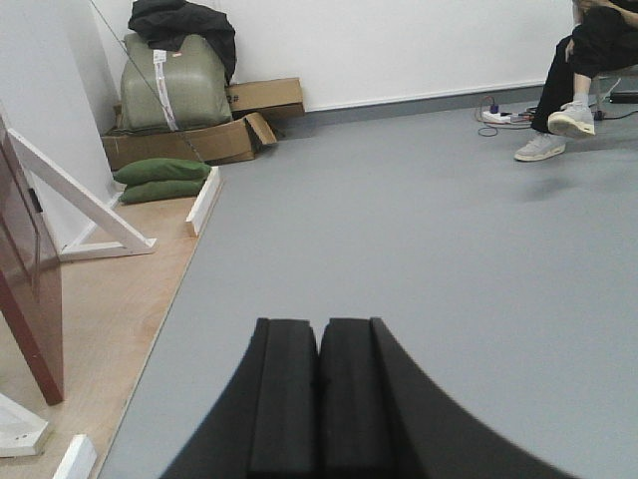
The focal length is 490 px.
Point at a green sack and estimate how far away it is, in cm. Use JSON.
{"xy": [141, 172], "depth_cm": 250.4}
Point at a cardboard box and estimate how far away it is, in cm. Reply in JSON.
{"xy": [277, 99], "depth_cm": 306.8}
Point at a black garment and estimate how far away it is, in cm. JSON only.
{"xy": [162, 22], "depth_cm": 285.5}
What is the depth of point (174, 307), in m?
1.712
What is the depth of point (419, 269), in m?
1.751
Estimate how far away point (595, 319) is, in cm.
142.3
